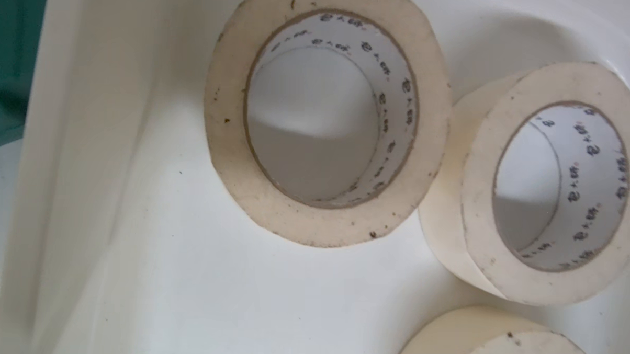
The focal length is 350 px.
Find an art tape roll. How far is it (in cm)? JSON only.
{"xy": [332, 9], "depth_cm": 15.3}
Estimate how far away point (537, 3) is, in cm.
19.5
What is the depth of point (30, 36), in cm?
12.2
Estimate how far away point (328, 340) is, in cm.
20.2
